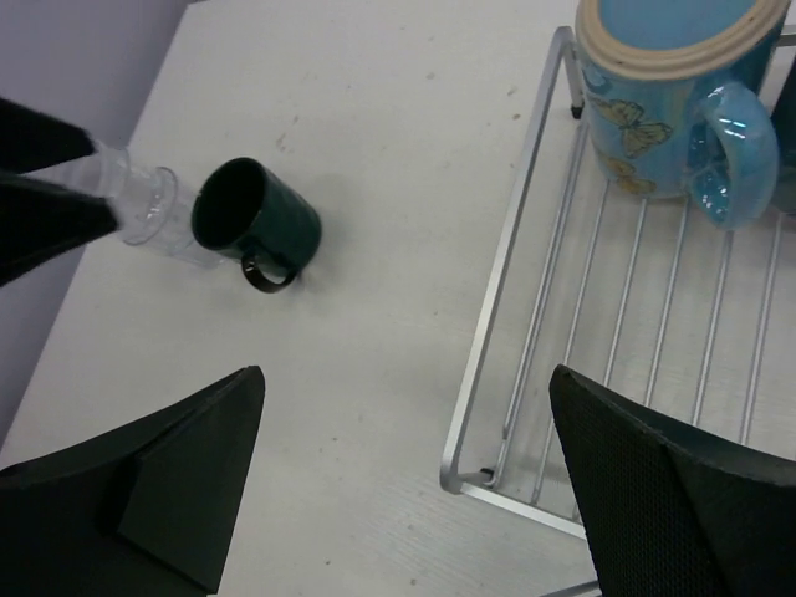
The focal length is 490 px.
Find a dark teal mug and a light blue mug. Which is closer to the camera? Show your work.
Dark teal mug: pixel (269, 223), depth ≈ 40.7 cm
Light blue mug: pixel (675, 67), depth ≈ 20.1 cm
Depths: 20.1 < 40.7
Answer: light blue mug
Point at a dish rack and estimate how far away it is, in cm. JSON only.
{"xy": [667, 307], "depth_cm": 31.9}
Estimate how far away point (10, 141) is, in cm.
22.7
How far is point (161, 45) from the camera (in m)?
0.743
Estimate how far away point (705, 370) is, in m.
0.300
